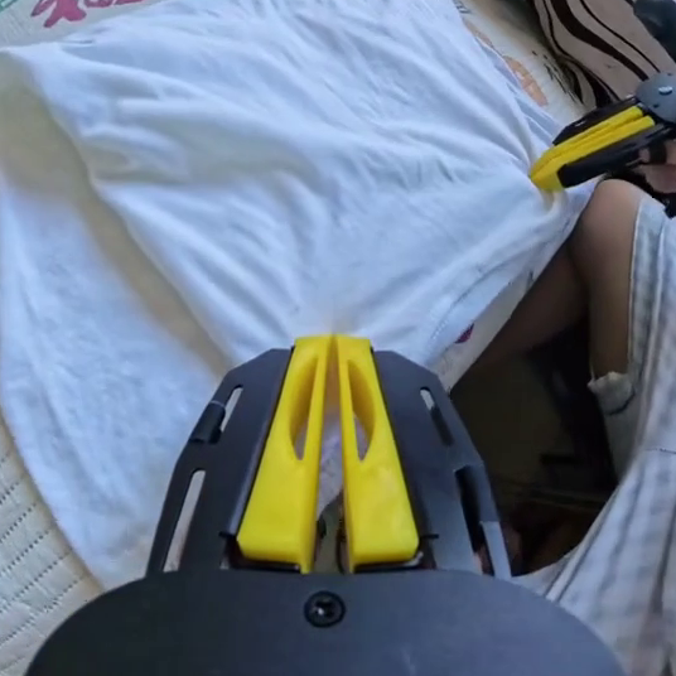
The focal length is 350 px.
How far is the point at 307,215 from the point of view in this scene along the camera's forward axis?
0.193 meters

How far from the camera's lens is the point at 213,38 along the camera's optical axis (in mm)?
198

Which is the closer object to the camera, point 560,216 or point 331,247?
point 331,247

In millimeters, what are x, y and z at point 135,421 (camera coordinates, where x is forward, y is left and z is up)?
(146, 94, -39)

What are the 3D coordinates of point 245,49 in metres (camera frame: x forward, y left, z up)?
(0.206, 0.069, 0.215)

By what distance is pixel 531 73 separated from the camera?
37.1cm

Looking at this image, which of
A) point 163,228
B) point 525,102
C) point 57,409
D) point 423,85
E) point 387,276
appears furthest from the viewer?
point 525,102

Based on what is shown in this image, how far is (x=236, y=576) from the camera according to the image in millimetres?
50

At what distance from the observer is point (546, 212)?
0.278 meters

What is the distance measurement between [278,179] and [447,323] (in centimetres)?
13.7

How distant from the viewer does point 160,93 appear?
17.4 centimetres

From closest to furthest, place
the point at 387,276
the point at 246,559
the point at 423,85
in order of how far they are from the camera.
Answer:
the point at 246,559 < the point at 387,276 < the point at 423,85

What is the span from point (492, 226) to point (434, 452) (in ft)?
0.724

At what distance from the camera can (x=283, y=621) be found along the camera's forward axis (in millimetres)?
44

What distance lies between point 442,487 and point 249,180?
0.184 metres

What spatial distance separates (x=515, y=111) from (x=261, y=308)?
335 millimetres

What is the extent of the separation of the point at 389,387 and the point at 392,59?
1.000 ft

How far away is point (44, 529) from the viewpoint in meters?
0.122

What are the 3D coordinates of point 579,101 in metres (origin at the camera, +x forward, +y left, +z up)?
(0.424, -0.402, 0.388)

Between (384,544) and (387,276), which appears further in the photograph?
(387,276)

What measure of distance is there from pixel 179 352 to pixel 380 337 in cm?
10.6

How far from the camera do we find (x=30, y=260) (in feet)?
0.455

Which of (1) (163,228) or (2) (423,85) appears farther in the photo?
(2) (423,85)
